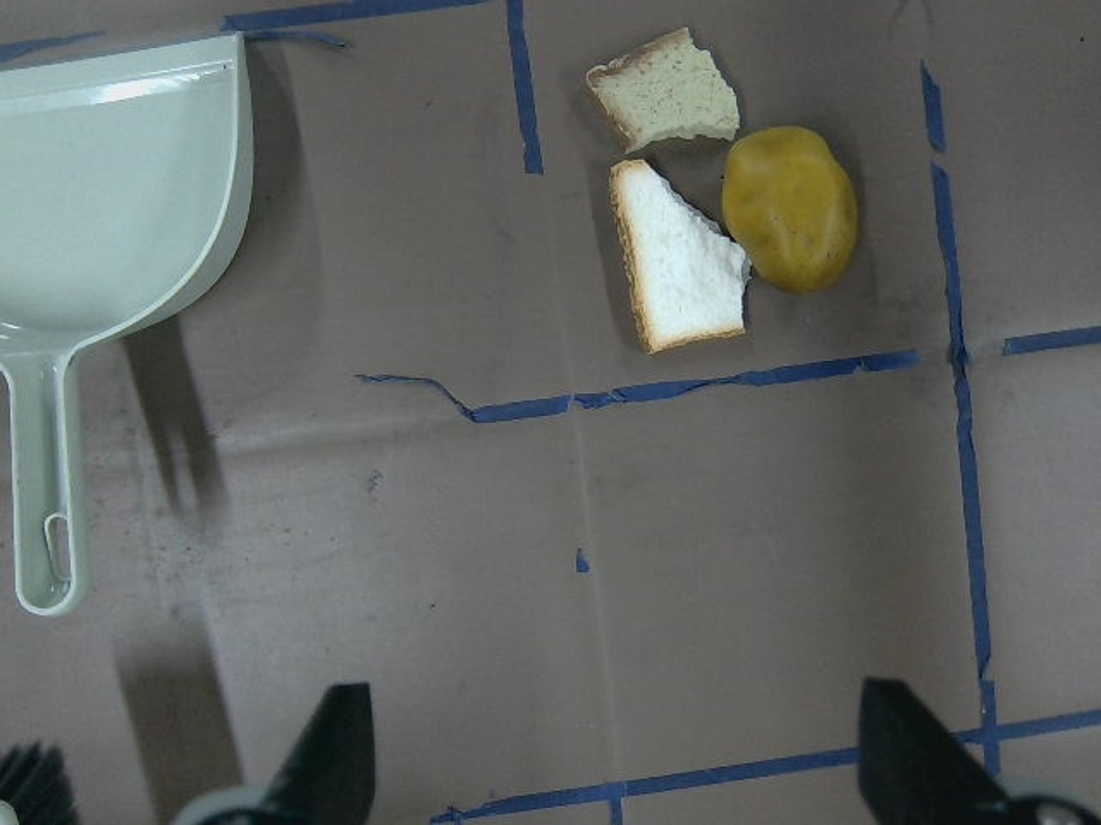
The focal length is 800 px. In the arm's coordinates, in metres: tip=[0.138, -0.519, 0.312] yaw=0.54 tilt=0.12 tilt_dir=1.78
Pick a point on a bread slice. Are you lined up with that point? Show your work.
Bread slice: at (685, 270)
Spot straight below the gripper: (556, 509)
Error right in the picture ~ 0.076 m
Error up in the picture ~ 0.138 m
Picture right, in the arm's axes = (cos(yaw), sin(yaw)) = (cos(0.54), sin(0.54)) = (0.858, 0.514)
Picture up, in the arm's axes = (-sin(yaw), cos(yaw)) = (-0.514, 0.858)
Move = error right * picture right + error up * picture up = 0.076 * (0.858, 0.514) + 0.138 * (-0.514, 0.858) = (-0.006, 0.157) m
Goal = tip + move = (0.138, -0.519) + (-0.006, 0.157) = (0.132, -0.362) m
Length of the move = sqrt((-0.006)**2 + 0.157**2) = 0.157 m
Lined up (within 0.02 m)? 0.157 >= 0.02, so no
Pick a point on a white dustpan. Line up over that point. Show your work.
White dustpan: at (124, 146)
Spot straight below the gripper: (556, 509)
Error right in the picture ~ -0.239 m
Error up in the picture ~ 0.213 m
Picture right, in the arm's axes = (cos(yaw), sin(yaw)) = (cos(0.54), sin(0.54)) = (0.858, 0.514)
Picture up, in the arm's axes = (-sin(yaw), cos(yaw)) = (-0.514, 0.858)
Move = error right * picture right + error up * picture up = -0.239 * (0.858, 0.514) + 0.213 * (-0.514, 0.858) = (-0.315, 0.060) m
Goal = tip + move = (0.138, -0.519) + (-0.315, 0.060) = (-0.177, -0.459) m
Length of the move = sqrt((-0.315)**2 + 0.060**2) = 0.321 m
Lined up before the move (within 0.02 m)? 0.321 >= 0.02, so no
